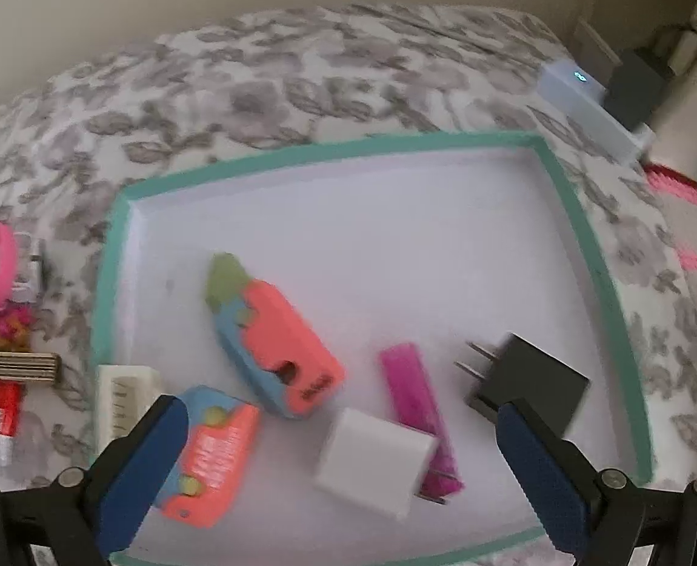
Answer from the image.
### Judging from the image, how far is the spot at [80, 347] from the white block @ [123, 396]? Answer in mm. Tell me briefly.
Roughly 79 mm in a straight line.

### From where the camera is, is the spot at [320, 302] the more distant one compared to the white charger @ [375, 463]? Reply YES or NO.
YES.

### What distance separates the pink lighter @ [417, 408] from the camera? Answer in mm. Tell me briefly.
Maybe 173 mm.

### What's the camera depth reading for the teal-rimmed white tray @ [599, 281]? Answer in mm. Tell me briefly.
Around 186 mm.

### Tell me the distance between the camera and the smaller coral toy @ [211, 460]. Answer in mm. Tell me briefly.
Roughly 152 mm.

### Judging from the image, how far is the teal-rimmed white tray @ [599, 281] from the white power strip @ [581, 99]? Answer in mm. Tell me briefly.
Around 179 mm, point to point.

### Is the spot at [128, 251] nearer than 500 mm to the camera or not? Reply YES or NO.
YES.

